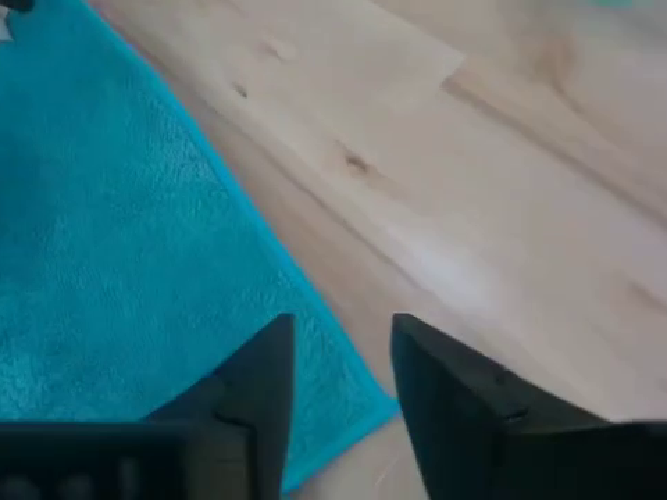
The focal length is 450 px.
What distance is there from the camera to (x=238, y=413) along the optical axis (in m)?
0.059

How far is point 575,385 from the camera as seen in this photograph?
0.523 feet

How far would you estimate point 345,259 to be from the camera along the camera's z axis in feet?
0.620

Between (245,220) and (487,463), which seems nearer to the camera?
(487,463)

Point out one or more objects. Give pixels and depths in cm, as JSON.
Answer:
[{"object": "teal towel", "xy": [63, 293], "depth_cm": 20.1}]

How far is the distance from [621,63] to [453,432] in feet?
0.638

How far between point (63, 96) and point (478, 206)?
0.744ft

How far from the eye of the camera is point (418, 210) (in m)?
0.191

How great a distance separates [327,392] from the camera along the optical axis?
0.170 meters

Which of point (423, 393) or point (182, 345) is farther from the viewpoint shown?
point (182, 345)

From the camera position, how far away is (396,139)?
0.671 ft

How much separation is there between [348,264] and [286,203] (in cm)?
4.1

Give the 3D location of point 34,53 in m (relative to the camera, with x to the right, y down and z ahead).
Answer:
(-0.178, -0.117, 0.254)

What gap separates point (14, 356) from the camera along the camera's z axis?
19.4cm

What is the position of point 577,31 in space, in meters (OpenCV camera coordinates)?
(0.108, -0.098, 0.208)

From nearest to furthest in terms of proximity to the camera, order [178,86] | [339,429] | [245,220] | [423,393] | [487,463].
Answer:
[487,463] → [423,393] → [339,429] → [245,220] → [178,86]

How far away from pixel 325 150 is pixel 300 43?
0.068 meters

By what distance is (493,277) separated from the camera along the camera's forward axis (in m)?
0.177
